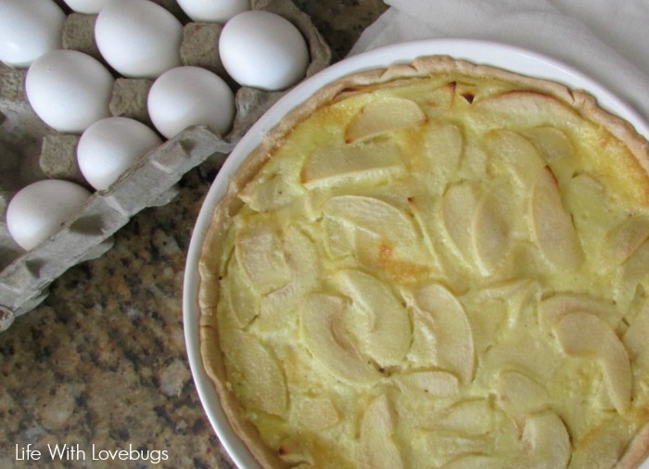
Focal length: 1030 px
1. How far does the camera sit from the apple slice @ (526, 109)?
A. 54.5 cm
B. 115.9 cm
A
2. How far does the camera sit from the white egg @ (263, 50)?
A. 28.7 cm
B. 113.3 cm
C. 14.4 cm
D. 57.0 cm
D
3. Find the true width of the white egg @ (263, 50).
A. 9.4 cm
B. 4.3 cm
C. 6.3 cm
B
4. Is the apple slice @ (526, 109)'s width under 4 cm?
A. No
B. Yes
B
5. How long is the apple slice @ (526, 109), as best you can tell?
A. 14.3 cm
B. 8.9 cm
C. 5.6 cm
C
